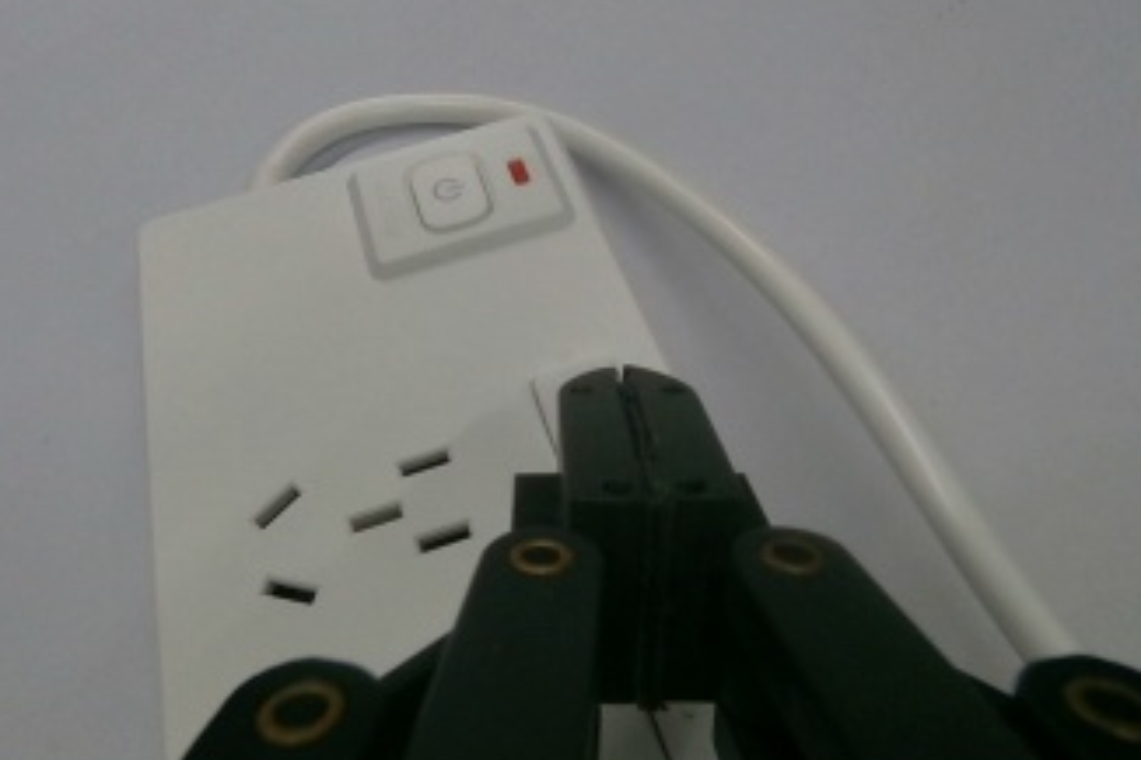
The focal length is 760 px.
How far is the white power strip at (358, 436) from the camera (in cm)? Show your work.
Actual span: about 8.4 cm
Endpoints: (152, 495), (657, 351)
Apparent span = sqrt((657 - 152)^2 + (495 - 351)^2) = 525 px
Distance = focal length * actual span / apparent span = 760 * 8.4 / 525 = 12.2 cm
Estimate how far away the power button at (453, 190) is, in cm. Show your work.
Actual span: about 1.3 cm
Endpoints: (416, 203), (479, 182)
Apparent span = sqrt((479 - 416)^2 + (203 - 182)^2) = 66 px
Distance = focal length * actual span / apparent span = 760 * 1.3 / 66 = 15.0 cm
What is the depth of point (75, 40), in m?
0.22
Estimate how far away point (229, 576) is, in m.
0.11
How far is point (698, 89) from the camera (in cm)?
19.2
